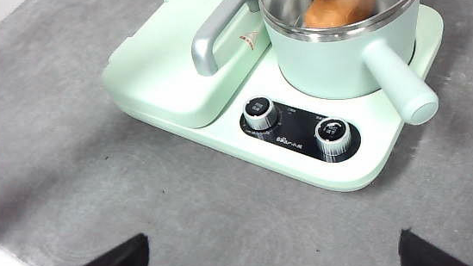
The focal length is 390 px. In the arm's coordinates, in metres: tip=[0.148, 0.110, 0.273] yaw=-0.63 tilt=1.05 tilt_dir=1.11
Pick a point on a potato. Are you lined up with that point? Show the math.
Potato: at (339, 0)
Where the gripper would land if lowered vertically: below the picture
Gap right in the picture ≈ 0.034 m
Gap up in the picture ≈ 0.287 m
Picture right, in the arm's axes = (cos(yaw), sin(yaw)) = (cos(-0.63), sin(-0.63)) = (0.808, -0.589)
Picture up, in the arm's axes = (-sin(yaw), cos(yaw)) = (0.589, 0.808)
Move = gap right · picture right + gap up · picture up = 0.034 · (0.808, -0.589) + 0.287 · (0.589, 0.808) = (0.197, 0.212) m
New position = tip + move = (0.148, 0.110) + (0.197, 0.212) = (0.345, 0.322) m
Length of the move = √(0.197² + 0.212²) = 0.289 m
Lined up (within 0.02 m)? 0.289 ≥ 0.02, so no
